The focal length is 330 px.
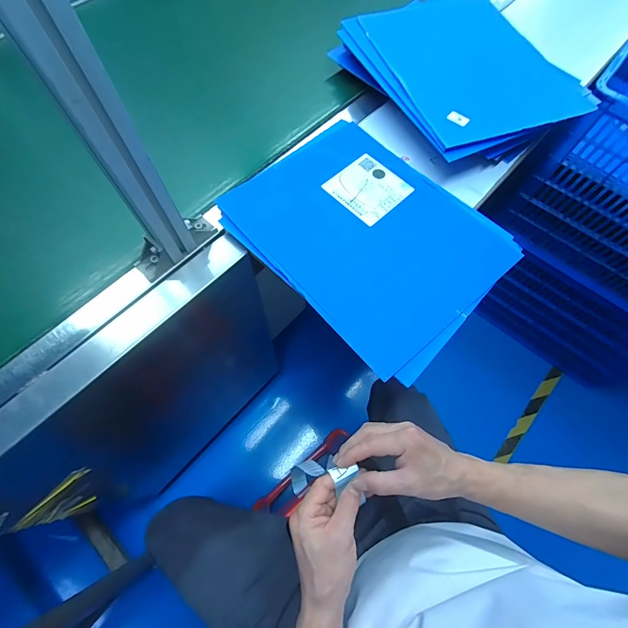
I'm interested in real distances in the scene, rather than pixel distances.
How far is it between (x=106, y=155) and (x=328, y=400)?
104.2 cm

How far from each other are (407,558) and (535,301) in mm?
1001

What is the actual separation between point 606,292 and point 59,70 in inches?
46.23

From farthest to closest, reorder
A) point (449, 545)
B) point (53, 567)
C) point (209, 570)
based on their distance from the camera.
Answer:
1. point (53, 567)
2. point (209, 570)
3. point (449, 545)

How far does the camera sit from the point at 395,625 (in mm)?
319

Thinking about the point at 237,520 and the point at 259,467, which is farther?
the point at 259,467

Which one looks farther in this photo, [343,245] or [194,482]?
[194,482]

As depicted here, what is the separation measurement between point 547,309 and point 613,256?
0.28 m

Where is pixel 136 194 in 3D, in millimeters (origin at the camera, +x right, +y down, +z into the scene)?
(-185, -124, 346)

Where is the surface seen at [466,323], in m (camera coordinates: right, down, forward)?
(0.628, 0.040, 1.360)

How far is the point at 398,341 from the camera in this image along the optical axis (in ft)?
1.33

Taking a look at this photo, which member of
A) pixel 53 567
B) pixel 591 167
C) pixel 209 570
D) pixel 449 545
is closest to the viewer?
pixel 449 545

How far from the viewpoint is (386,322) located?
41.8 centimetres

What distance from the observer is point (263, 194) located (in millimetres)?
483

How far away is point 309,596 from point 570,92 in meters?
0.82

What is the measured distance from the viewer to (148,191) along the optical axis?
13.91 inches

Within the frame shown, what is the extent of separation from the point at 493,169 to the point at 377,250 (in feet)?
0.92

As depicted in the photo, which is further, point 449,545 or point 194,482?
point 194,482

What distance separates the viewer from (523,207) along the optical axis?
89.3cm

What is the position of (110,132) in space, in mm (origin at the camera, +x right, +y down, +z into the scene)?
(-176, -157, 286)

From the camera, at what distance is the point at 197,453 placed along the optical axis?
107.1 centimetres

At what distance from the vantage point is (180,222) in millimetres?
417

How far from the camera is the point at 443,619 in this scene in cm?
27.3
